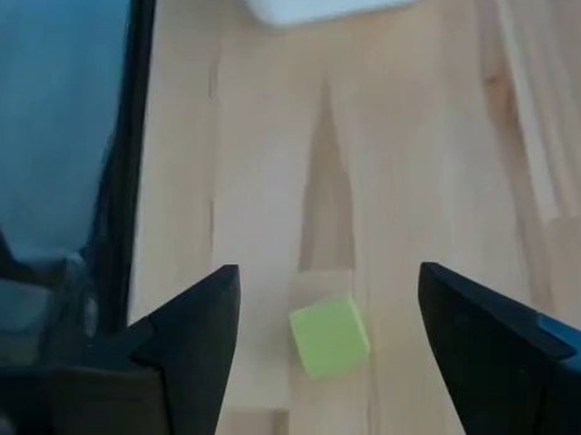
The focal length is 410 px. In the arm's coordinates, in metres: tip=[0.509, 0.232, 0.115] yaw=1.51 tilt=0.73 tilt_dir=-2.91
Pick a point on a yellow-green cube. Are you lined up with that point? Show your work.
Yellow-green cube: pixel (328, 337)
Spot straight below the gripper: (368, 313)
Gap right in the picture ≈ -0.016 m
Gap up in the picture ≈ -0.012 m
Picture right, in the arm's axes = (cos(yaw), sin(yaw)) = (cos(1.51), sin(1.51)) = (0.061, 0.998)
Picture up, in the arm's axes = (-sin(yaw), cos(yaw)) = (-0.998, 0.061)
Move = gap right · picture right + gap up · picture up = -0.016 · (0.061, 0.998) + (-0.012) · (-0.998, 0.061) = (0.011, -0.017) m
Target = tip + move = (0.509, 0.232) + (0.011, -0.017) = (0.520, 0.215) m
Distance to move = √(0.011² + (-0.017)²) = 0.02025 m
Lined up (within 0.02 m)? 0.02025 ≥ 0.02, so no
